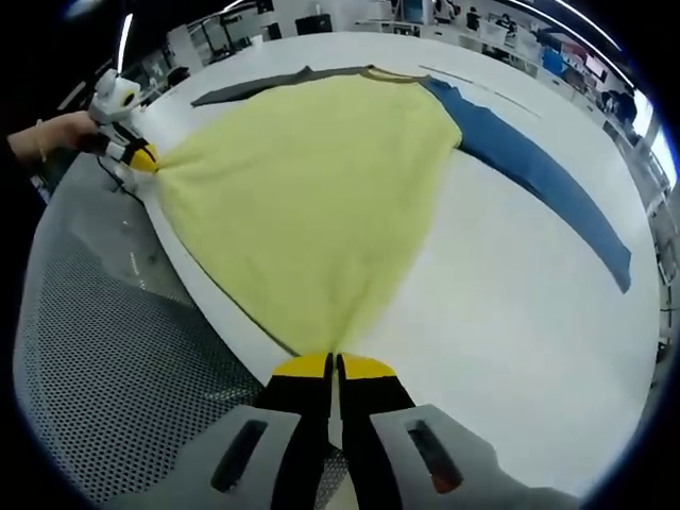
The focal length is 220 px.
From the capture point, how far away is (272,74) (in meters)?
0.394

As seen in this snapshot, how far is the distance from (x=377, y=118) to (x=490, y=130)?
147 mm

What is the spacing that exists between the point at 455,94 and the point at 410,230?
0.284 meters

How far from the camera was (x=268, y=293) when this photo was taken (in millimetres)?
146

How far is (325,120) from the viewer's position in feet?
0.759

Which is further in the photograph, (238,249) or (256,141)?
(256,141)

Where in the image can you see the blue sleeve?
[531, 158]

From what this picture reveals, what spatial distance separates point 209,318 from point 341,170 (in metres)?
0.162

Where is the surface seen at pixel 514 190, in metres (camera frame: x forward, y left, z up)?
(0.157, -0.171, 0.062)

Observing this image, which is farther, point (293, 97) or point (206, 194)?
point (293, 97)

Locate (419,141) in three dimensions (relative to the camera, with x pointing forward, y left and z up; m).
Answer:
(0.191, -0.083, 0.113)

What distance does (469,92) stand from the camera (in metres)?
0.259

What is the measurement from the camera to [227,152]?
234 millimetres

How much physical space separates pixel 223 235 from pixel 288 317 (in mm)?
95

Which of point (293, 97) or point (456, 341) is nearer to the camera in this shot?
point (456, 341)

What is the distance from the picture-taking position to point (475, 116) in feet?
0.701

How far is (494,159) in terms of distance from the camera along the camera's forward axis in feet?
0.572

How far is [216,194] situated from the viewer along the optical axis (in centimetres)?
20.3
